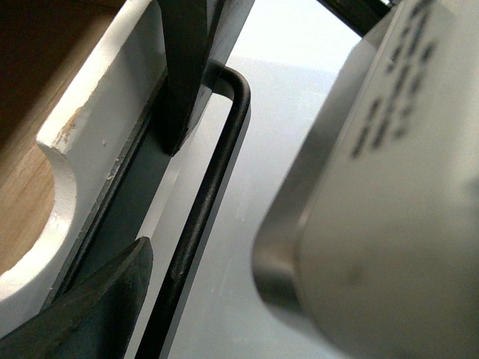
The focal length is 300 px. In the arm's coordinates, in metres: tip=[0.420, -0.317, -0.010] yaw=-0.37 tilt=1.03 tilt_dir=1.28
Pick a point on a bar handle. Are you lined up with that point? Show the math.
Bar handle: pixel (209, 194)
Where the gripper would land if lowered vertically: (265, 246)
Gap right in the image ≈ -0.018 m
Gap up in the image ≈ 0.013 m
Image right, in the arm's axes = (cos(yaw), sin(yaw)) = (cos(-0.37), sin(-0.37)) = (0.932, -0.362)
Image up, in the arm's axes = (-sin(yaw), cos(yaw)) = (0.362, 0.932)
Move = gap right × image right + gap up × image up = -0.018 × (0.932, -0.362) + 0.013 × (0.362, 0.932) = (-0.012, 0.019) m
Goal = tip + move = (0.420, -0.317) + (-0.012, 0.019) = (0.408, -0.298) m
Length of the move = √((-0.012)² + 0.019²) = 0.022 m
Lined up (within 0.02 m)? 0.022 ≥ 0.02, so no
